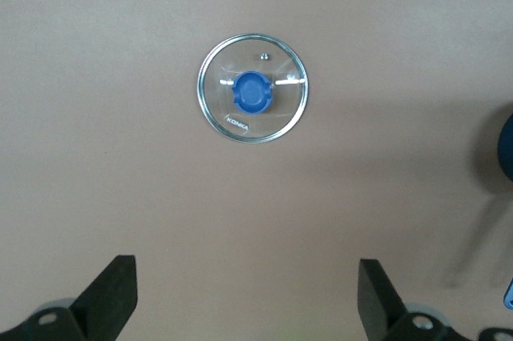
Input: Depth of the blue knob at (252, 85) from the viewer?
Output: The blue knob at (252, 85) is at a depth of 54.5 centimeters.
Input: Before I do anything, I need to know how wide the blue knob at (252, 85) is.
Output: The real-world width of the blue knob at (252, 85) is close to 5.4 centimeters.
